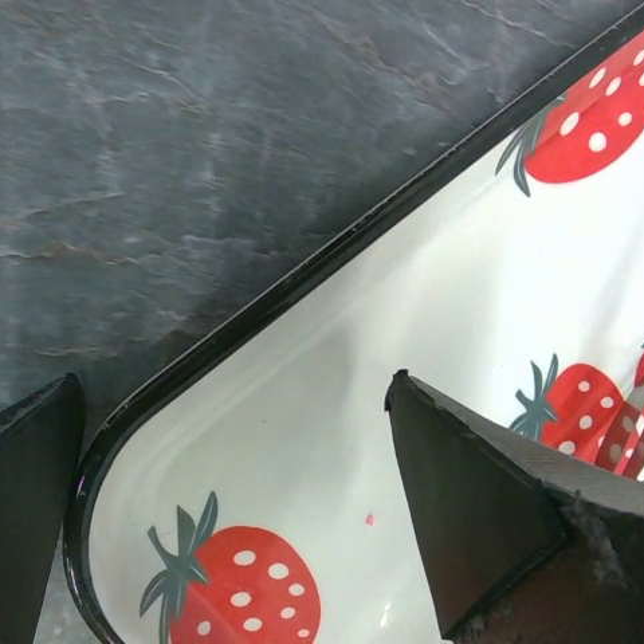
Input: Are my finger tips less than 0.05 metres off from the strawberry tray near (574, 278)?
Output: no
